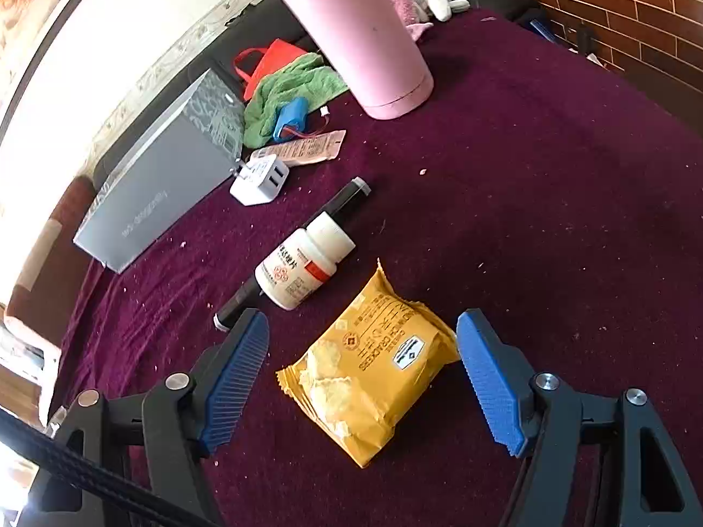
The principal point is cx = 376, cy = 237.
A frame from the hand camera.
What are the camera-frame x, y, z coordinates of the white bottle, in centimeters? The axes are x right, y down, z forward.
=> (-3.0, 1.4, 18.4)
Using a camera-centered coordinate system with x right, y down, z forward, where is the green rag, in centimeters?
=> (-6.7, -18.9, 38.0)
